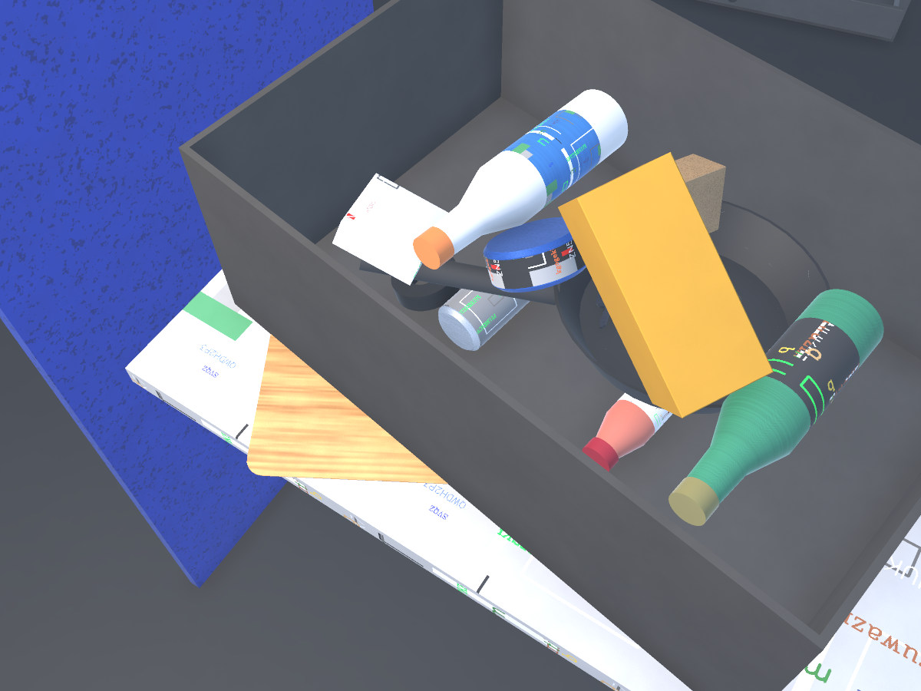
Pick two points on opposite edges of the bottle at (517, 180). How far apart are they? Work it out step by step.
Real size ≈ 5.8 cm
Endpoints: (498, 154), (539, 210)
Size in the image = sqrt((539 - 498)^2 + (210 - 154)^2) = 69 px
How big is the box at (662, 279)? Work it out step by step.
Real size ≈ 17.1 cm
Endpoints: (614, 179), (719, 398)
Size in the image = sqrt((719 - 614)^2 + (398 - 179)^2) = 243 px
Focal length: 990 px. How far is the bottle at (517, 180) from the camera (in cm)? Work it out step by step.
Depth = focal length * real size / size in the image = 990 * 5.8 / 69 = 83.2 cm
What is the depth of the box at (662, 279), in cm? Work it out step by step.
Depth = focal length * real size / size in the image = 990 * 17.1 / 243 = 69.7 cm
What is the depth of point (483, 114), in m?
1.123
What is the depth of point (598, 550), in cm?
72.8
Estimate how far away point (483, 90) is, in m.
1.102
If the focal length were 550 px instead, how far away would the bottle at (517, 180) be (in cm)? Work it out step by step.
Depth = focal length * real size / size in the image = 550 * 5.8 / 69 = 46.2 cm
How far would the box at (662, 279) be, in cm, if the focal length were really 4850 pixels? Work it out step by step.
Depth = focal length * real size / size in the image = 4850 * 17.1 / 243 = 341.3 cm
